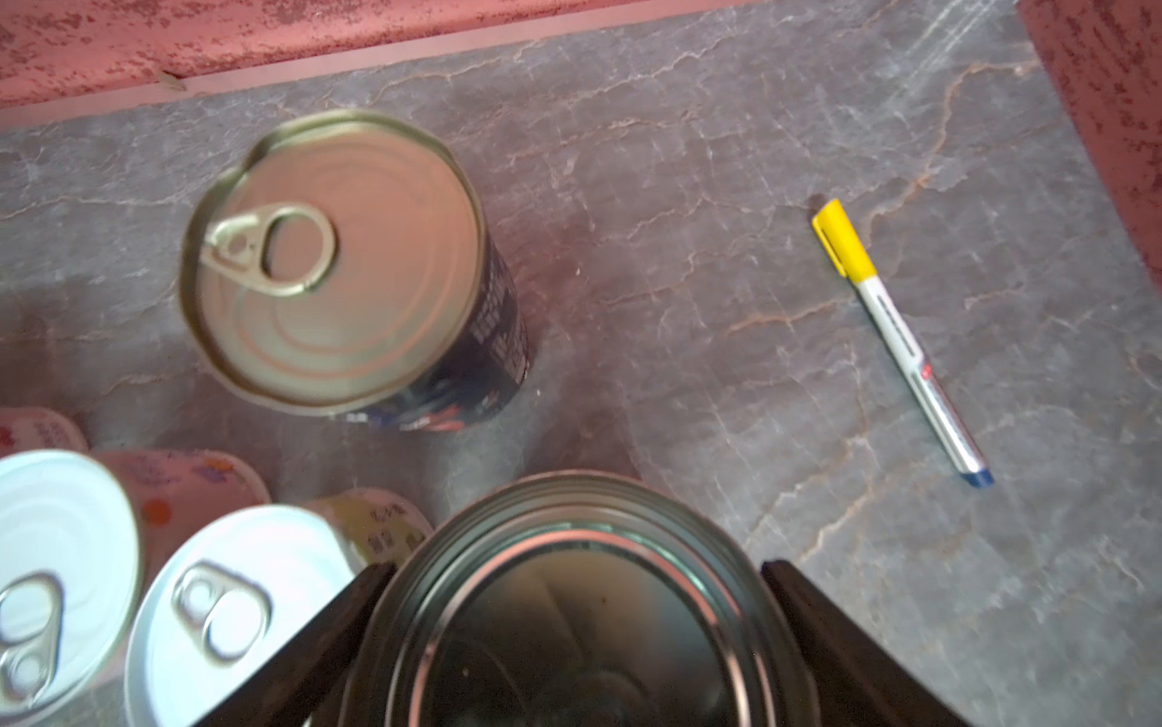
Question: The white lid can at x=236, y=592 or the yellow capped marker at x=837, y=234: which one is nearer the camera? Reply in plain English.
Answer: Of the two, the white lid can at x=236, y=592 and the yellow capped marker at x=837, y=234, the one nearest the camera is the white lid can.

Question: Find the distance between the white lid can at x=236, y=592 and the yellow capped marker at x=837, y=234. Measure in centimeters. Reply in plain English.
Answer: The straight-line distance between the white lid can at x=236, y=592 and the yellow capped marker at x=837, y=234 is 28.1 centimeters.

